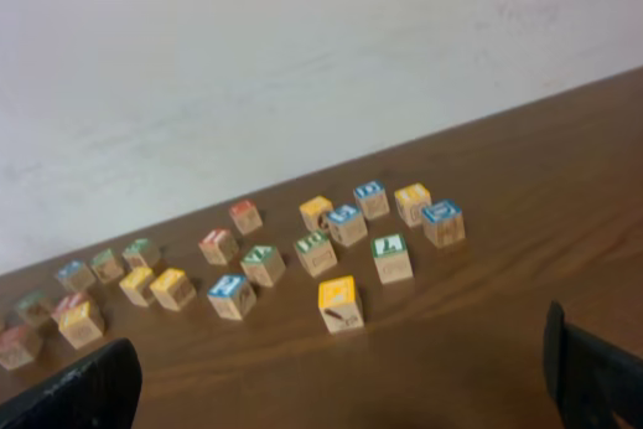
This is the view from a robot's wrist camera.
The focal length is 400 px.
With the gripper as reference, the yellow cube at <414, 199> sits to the right.
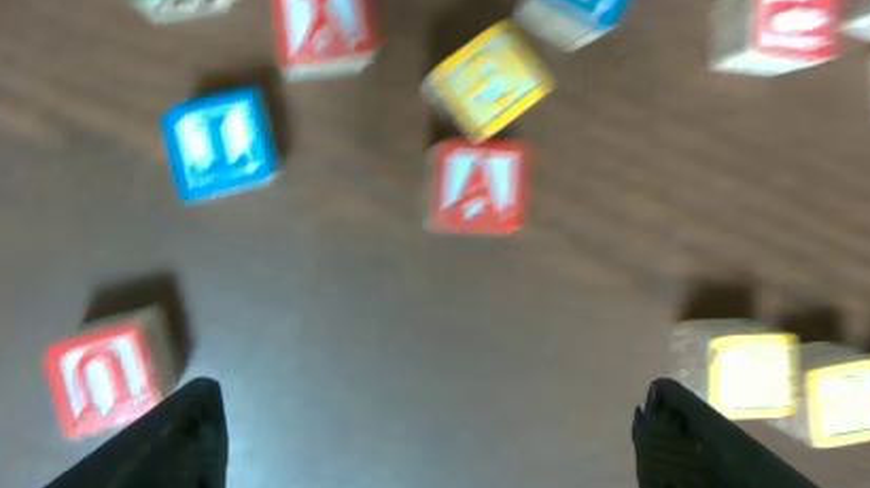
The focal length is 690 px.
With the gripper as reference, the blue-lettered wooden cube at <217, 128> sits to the left.
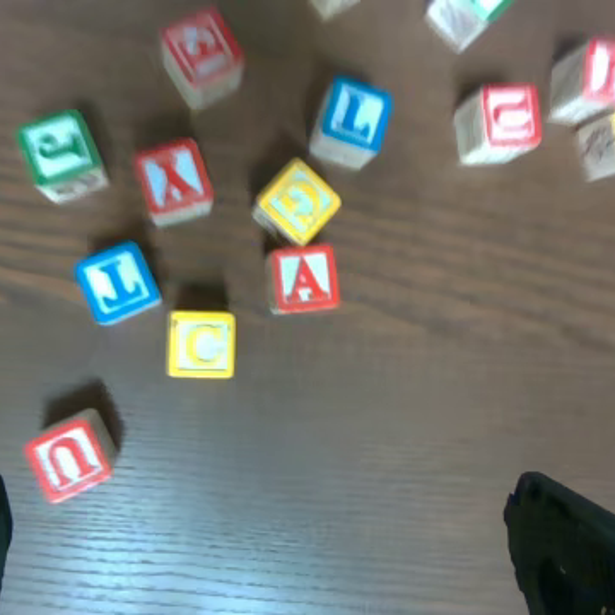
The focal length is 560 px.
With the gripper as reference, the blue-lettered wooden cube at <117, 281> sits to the left.
